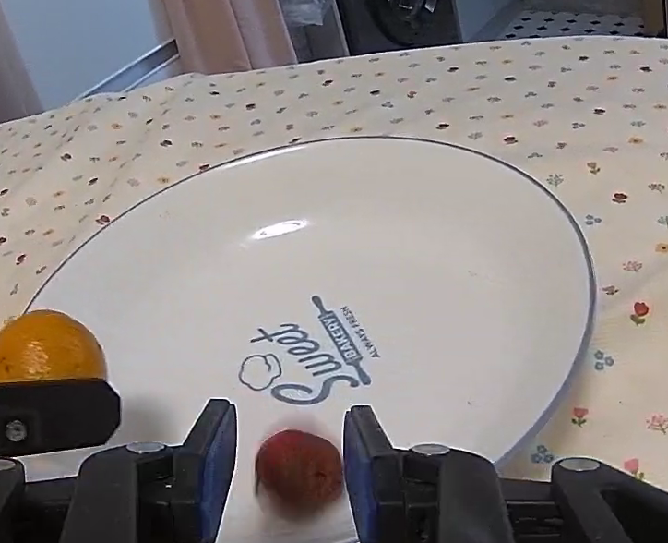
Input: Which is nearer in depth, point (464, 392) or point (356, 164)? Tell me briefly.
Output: Out of point (464, 392) and point (356, 164), closest to the camera is point (464, 392).
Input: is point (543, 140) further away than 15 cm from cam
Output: Yes
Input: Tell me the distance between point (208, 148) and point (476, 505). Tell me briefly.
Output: In the real scene, point (208, 148) and point (476, 505) are separated by 36.7 cm, point to point.
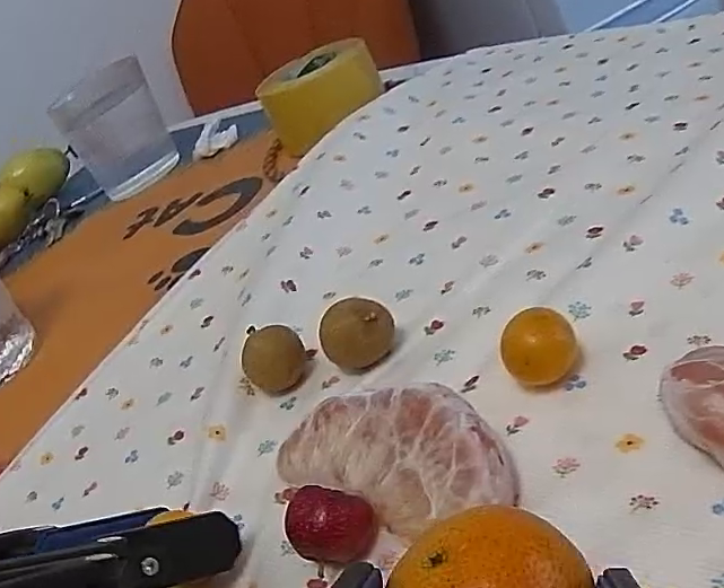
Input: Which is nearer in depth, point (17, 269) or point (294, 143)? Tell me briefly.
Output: Out of point (17, 269) and point (294, 143), closest to the camera is point (294, 143).
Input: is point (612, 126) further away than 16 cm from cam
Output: Yes
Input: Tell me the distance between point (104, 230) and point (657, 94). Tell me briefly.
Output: In the real scene, point (104, 230) and point (657, 94) are separated by 42.3 cm, point to point.
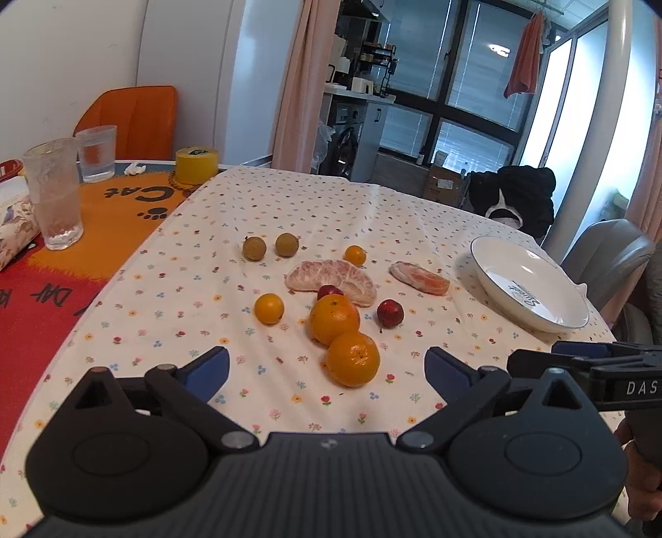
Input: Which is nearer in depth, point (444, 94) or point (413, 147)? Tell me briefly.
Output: Out of point (444, 94) and point (413, 147), closest to the camera is point (444, 94).
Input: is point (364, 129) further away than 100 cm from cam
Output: Yes
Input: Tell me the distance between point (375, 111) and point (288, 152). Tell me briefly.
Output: In the real scene, point (375, 111) and point (288, 152) are separated by 135.9 cm, point to point.
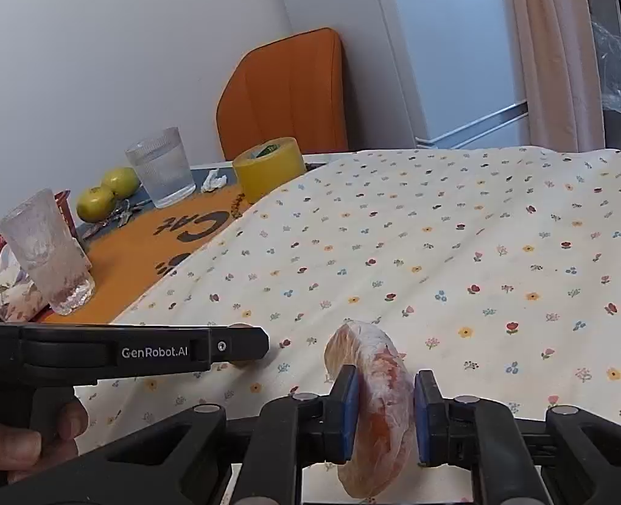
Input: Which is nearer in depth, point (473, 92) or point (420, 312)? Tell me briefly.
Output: Out of point (473, 92) and point (420, 312), closest to the camera is point (420, 312).
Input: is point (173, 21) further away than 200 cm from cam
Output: No
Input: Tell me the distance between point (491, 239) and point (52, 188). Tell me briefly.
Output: In the real scene, point (491, 239) and point (52, 188) are separated by 119.4 cm, point to point.
